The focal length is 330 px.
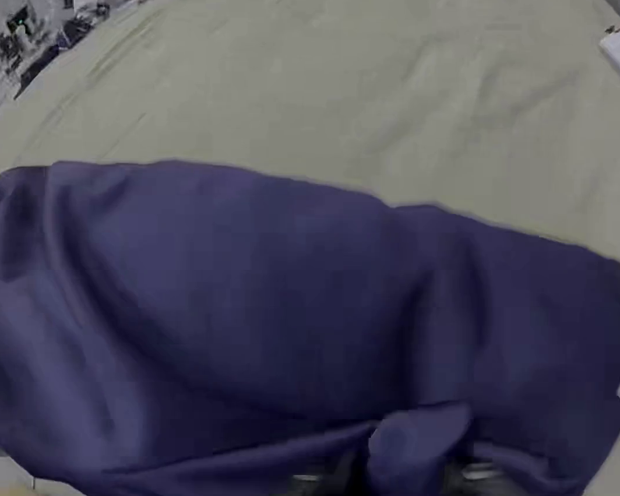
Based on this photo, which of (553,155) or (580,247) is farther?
(553,155)

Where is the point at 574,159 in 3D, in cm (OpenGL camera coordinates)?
(16.3, 6.7, -16.3)

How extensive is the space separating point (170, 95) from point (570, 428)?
38.4 centimetres

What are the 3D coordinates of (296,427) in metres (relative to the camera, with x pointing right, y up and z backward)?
(-0.008, -0.065, -0.112)

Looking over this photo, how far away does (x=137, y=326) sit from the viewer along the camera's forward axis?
129 mm

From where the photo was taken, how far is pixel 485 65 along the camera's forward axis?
0.753ft

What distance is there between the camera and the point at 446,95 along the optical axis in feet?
0.692

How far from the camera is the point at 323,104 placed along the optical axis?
0.227 m

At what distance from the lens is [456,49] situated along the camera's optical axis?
0.814 ft

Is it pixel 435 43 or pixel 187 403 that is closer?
pixel 187 403

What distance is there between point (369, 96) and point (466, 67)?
91 mm

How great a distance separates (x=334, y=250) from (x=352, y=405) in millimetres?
58

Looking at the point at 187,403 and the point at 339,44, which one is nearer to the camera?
the point at 187,403

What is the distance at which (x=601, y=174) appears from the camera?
0.153 metres

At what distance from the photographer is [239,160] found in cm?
21.4

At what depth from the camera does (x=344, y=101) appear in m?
0.225

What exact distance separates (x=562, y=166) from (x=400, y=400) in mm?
173

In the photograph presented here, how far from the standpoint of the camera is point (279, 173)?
0.652 ft

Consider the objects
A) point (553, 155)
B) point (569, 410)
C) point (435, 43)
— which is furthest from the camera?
point (435, 43)

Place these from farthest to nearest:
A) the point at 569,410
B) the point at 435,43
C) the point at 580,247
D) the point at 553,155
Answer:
the point at 435,43 > the point at 553,155 > the point at 580,247 > the point at 569,410

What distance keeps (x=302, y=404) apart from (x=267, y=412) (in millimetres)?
16

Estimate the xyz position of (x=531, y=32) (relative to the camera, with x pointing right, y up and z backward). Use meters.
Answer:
(0.219, 0.258, -0.268)

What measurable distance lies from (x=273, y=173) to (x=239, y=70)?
155 millimetres
